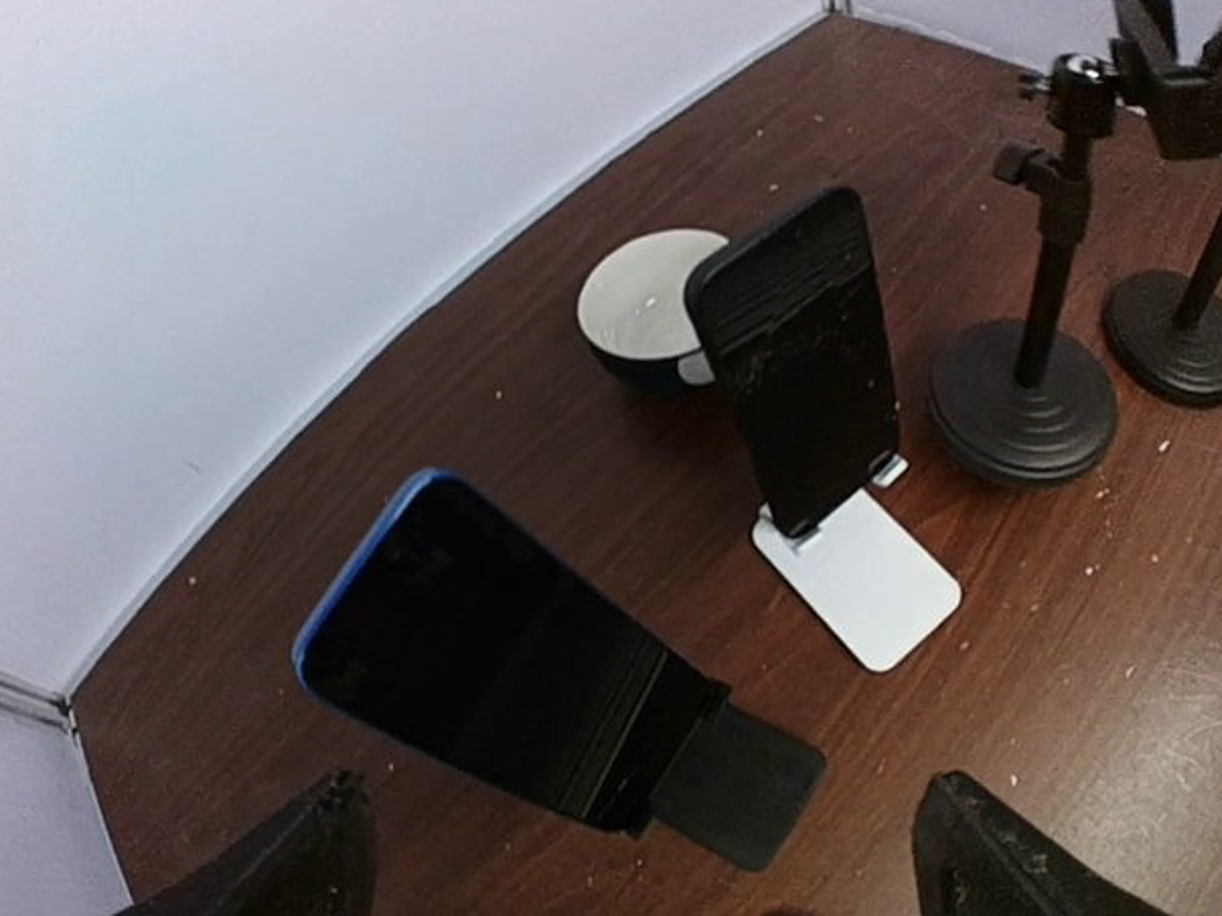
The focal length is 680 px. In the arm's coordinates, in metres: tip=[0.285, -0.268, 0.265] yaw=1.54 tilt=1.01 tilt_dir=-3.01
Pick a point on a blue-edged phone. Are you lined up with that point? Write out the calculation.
Blue-edged phone: at (454, 637)
Spot straight below the gripper: (772, 841)
Offset right in the picture ≈ -0.069 m
Offset up in the picture ≈ 0.051 m
Picture right, in the arm's axes = (cos(yaw), sin(yaw)) = (cos(1.54), sin(1.54)) = (0.031, 1.000)
Picture up, in the arm's axes = (-sin(yaw), cos(yaw)) = (-1.000, 0.031)
Move = offset right × picture right + offset up × picture up = -0.069 × (0.031, 1.000) + 0.051 × (-1.000, 0.031) = (-0.053, -0.067) m
Goal = tip + move = (0.285, -0.268) + (-0.053, -0.067) = (0.232, -0.335) m
Distance to move = √((-0.053)² + (-0.067)²) = 0.085 m
Lined up (within 0.02 m)? 0.085 ≥ 0.02, so no
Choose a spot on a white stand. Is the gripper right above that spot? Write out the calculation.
White stand: at (874, 586)
Spot straight below the gripper: (772, 841)
Offset right in the picture ≈ 0.061 m
Offset up in the picture ≈ 0.126 m
Picture right, in the arm's axes = (cos(yaw), sin(yaw)) = (cos(1.54), sin(1.54)) = (0.031, 1.000)
Picture up, in the arm's axes = (-sin(yaw), cos(yaw)) = (-1.000, 0.031)
Move = offset right × picture right + offset up × picture up = 0.061 × (0.031, 1.000) + 0.126 × (-1.000, 0.031) = (-0.124, 0.065) m
Goal = tip + move = (0.285, -0.268) + (-0.124, 0.065) = (0.161, -0.203) m
Distance to move = √((-0.124)² + 0.065²) = 0.140 m
Lined up (within 0.02 m)? 0.140 ≥ 0.02, so no
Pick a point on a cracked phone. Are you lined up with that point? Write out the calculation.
Cracked phone: at (785, 304)
Spot straight below the gripper: (772, 841)
Offset right in the picture ≈ 0.031 m
Offset up in the picture ≈ 0.153 m
Picture right, in the arm's axes = (cos(yaw), sin(yaw)) = (cos(1.54), sin(1.54)) = (0.031, 1.000)
Picture up, in the arm's axes = (-sin(yaw), cos(yaw)) = (-1.000, 0.031)
Move = offset right × picture right + offset up × picture up = 0.031 × (0.031, 1.000) + 0.153 × (-1.000, 0.031) = (-0.152, 0.036) m
Goal = tip + move = (0.285, -0.268) + (-0.152, 0.036) = (0.133, -0.232) m
Distance to move = √((-0.152)² + 0.036²) = 0.156 m
Lined up (within 0.02 m)? 0.156 ≥ 0.02, so no
